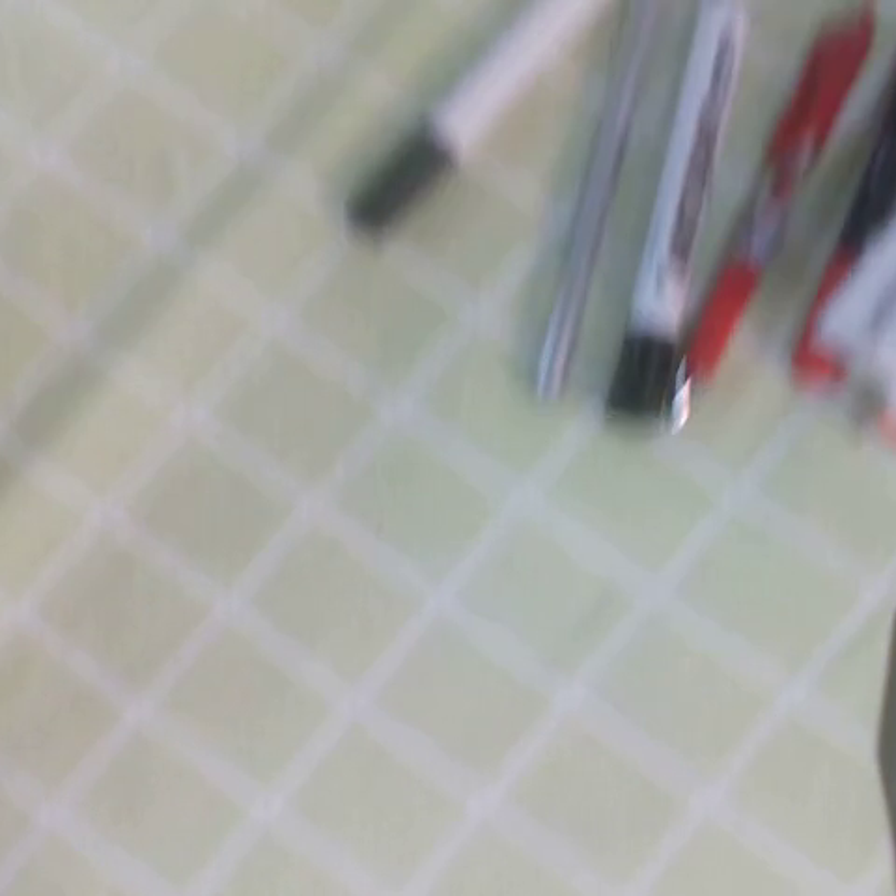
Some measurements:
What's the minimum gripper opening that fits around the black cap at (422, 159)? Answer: 0.013 m
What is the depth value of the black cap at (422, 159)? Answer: 0.333 m
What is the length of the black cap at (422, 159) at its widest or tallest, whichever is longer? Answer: 0.035 m
